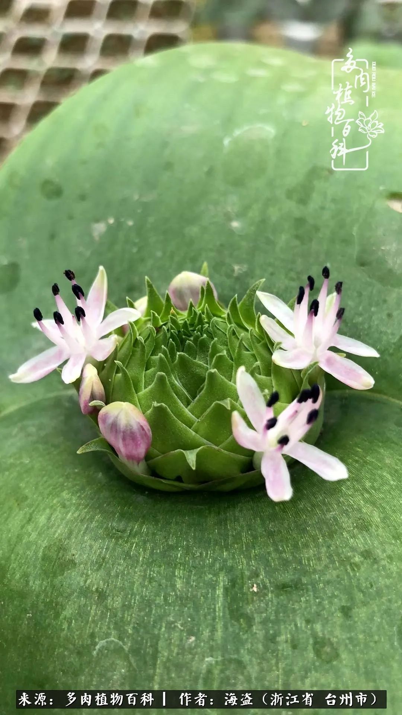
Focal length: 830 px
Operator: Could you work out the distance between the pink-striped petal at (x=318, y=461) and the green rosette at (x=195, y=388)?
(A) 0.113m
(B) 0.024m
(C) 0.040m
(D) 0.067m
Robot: (B) 0.024m
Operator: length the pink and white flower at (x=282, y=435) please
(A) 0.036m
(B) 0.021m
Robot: (B) 0.021m
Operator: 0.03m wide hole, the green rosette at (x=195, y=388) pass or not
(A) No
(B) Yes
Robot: (A) No
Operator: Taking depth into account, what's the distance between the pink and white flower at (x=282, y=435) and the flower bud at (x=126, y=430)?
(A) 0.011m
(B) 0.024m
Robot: (B) 0.024m
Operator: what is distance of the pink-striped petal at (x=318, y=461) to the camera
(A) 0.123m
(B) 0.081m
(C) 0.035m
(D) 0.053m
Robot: (A) 0.123m
